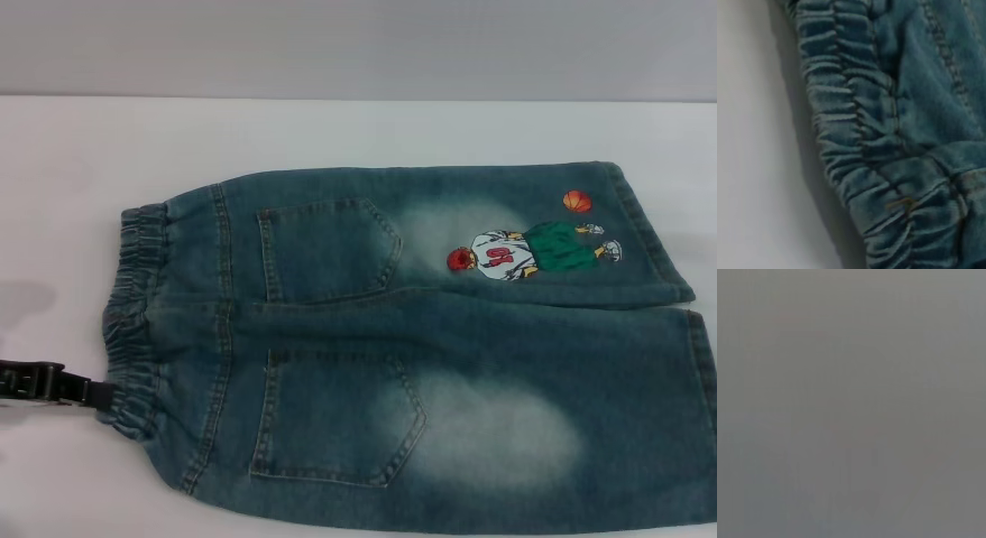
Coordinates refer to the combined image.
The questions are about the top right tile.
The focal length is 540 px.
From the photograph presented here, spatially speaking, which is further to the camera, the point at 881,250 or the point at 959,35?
the point at 959,35

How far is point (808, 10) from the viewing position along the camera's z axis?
0.879 ft

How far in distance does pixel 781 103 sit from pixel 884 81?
56 millimetres

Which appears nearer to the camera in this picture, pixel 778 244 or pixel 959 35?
pixel 778 244

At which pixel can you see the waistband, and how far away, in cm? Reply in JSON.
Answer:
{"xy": [886, 202], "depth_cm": 24.8}

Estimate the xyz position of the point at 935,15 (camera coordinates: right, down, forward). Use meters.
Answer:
(0.052, -0.074, 0.338)

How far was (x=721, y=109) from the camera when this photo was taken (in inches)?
9.58

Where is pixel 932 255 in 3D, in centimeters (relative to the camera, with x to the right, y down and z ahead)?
(3.9, 5.8, 25.5)

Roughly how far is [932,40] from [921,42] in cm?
1.5

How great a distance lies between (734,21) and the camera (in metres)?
0.27

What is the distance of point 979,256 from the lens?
0.27 metres

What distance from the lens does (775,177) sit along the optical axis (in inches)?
9.69

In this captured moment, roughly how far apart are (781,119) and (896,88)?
0.212 feet

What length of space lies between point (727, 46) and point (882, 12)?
89 mm

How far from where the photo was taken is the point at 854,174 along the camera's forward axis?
0.822ft

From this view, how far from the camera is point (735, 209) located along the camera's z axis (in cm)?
22.9

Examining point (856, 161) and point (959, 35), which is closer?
point (856, 161)

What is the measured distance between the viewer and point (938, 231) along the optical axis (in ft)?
0.84
